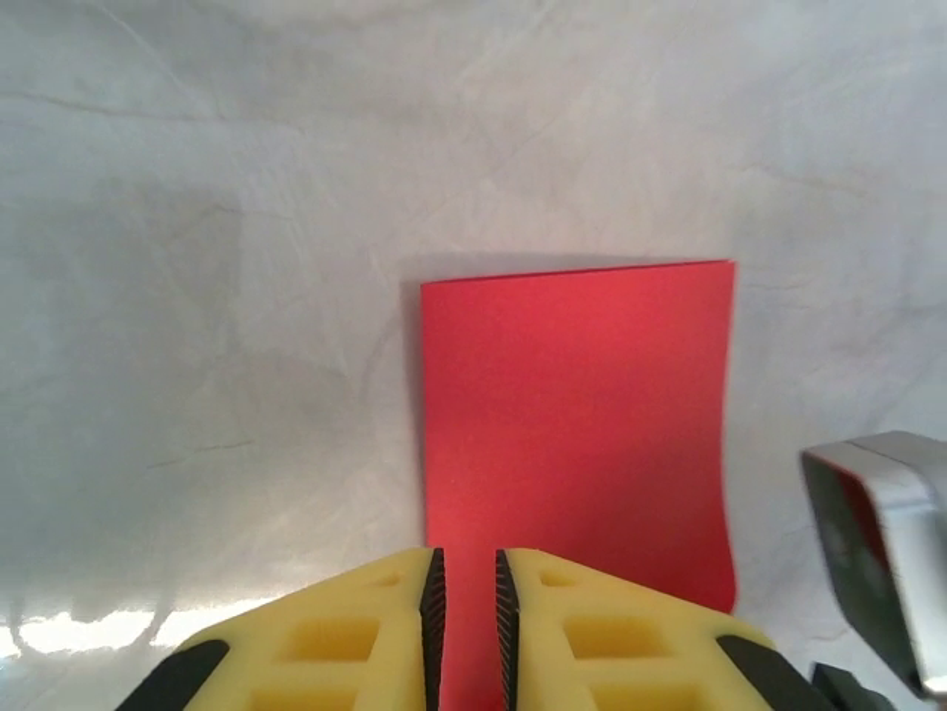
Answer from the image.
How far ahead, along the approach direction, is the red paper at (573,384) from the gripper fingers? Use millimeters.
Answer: about 54 mm
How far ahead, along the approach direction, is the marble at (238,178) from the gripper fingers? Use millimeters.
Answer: about 34 mm
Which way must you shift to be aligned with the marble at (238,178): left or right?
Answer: left
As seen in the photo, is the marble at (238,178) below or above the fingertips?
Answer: above
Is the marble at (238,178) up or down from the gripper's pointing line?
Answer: up
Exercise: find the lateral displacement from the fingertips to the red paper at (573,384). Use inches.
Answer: right by 1.0 in
